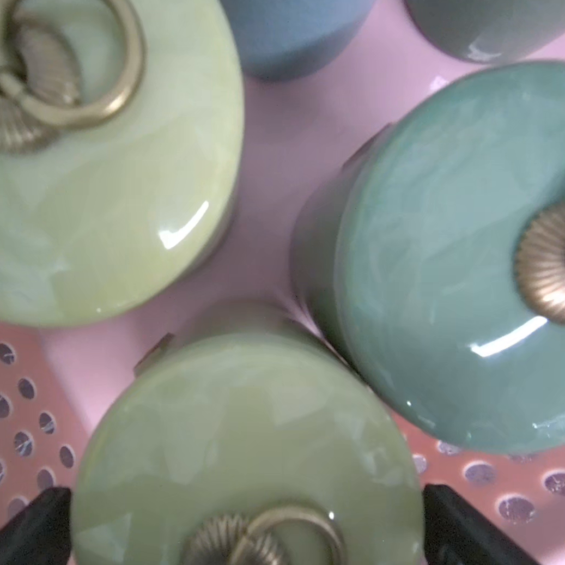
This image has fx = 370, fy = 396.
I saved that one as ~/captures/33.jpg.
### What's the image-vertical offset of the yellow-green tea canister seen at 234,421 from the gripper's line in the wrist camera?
Up: 3.3 cm.

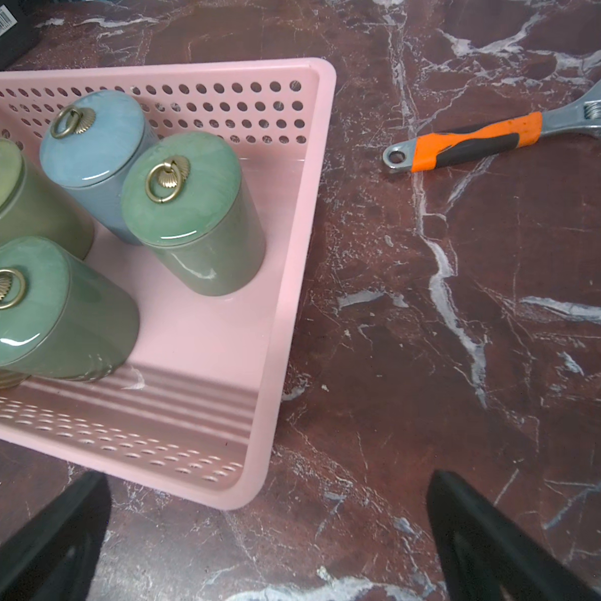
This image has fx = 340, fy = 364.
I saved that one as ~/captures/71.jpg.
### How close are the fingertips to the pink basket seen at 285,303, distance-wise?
9.3 cm.

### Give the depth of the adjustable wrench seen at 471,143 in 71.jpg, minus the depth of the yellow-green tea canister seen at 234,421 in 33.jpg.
18.9 cm.

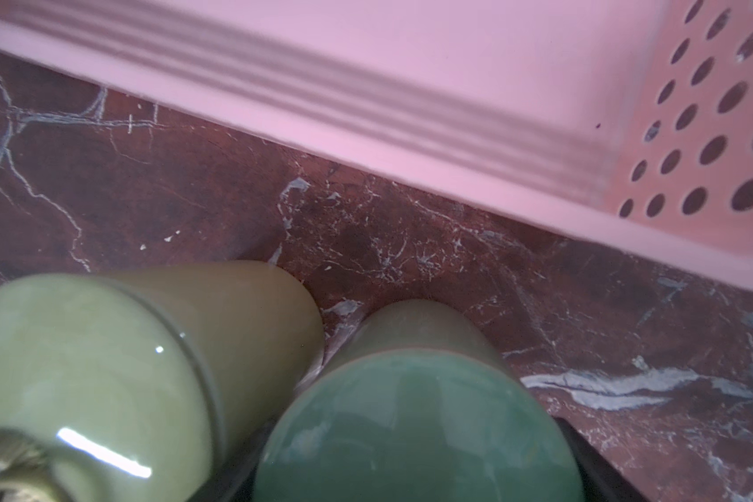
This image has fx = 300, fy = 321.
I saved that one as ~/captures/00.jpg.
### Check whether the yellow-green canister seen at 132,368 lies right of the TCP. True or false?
False.

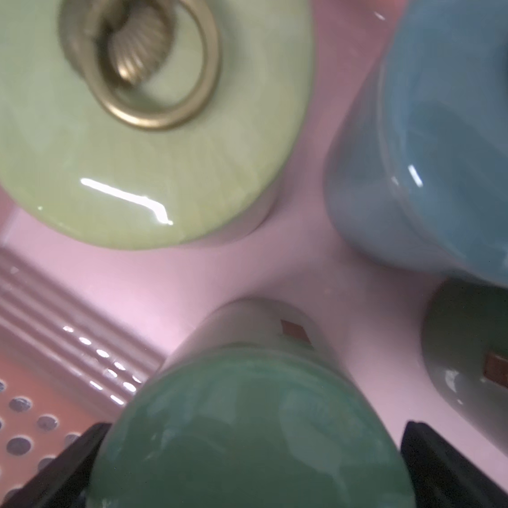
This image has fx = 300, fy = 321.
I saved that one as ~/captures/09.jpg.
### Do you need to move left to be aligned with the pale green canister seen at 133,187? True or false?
True.

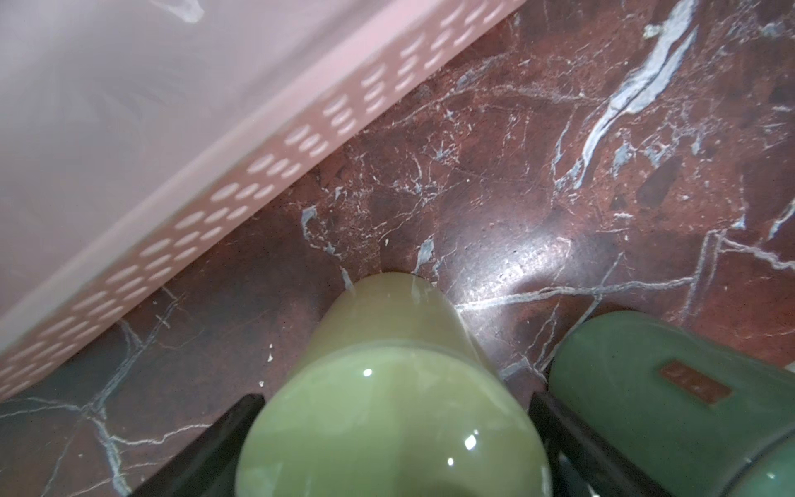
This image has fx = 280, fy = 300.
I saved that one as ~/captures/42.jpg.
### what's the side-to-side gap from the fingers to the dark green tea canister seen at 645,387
Right: 9.8 cm.

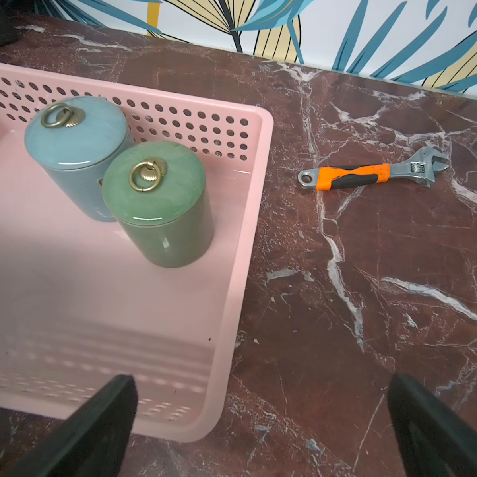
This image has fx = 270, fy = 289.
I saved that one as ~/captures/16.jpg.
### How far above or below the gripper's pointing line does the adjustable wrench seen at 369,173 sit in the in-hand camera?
Up: 0.4 cm.

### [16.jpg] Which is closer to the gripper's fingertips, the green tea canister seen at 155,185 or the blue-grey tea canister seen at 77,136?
The green tea canister.

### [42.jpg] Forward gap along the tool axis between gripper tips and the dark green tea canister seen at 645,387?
1.2 cm.

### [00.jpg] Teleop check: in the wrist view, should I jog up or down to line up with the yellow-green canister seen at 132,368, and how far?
Up: 3.6 cm.

